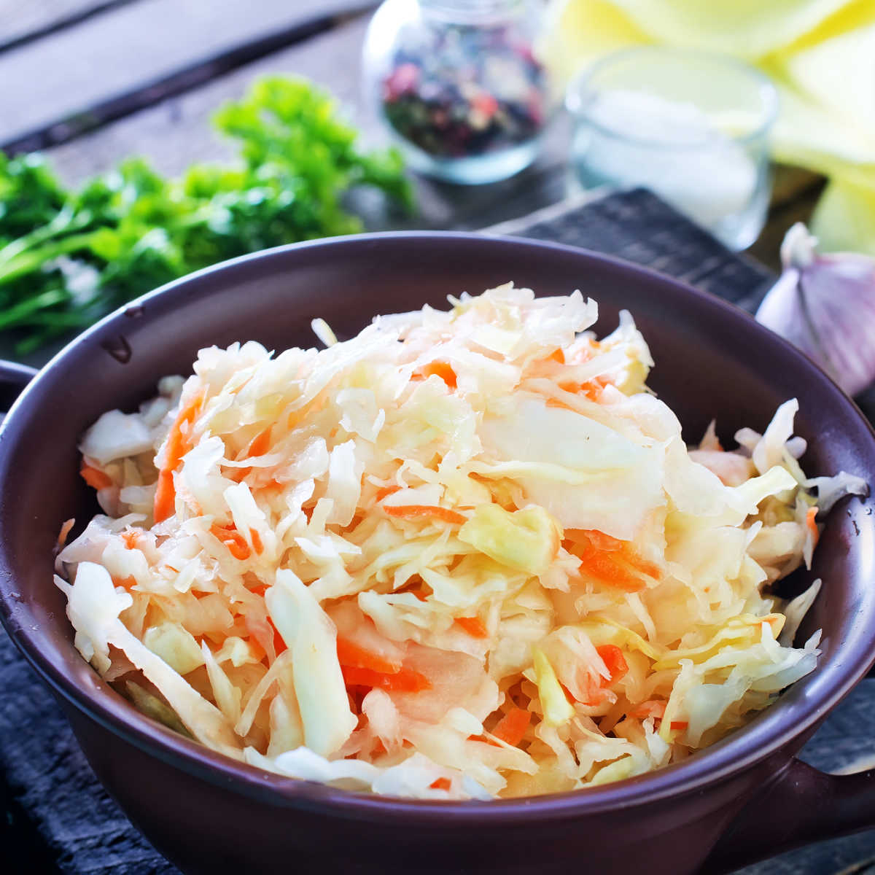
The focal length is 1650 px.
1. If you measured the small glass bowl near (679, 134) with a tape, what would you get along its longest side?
63mm
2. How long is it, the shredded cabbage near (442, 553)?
127mm
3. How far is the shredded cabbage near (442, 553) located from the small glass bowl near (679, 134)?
227mm
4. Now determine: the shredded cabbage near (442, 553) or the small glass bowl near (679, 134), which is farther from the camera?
The small glass bowl
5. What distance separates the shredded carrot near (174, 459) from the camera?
298mm
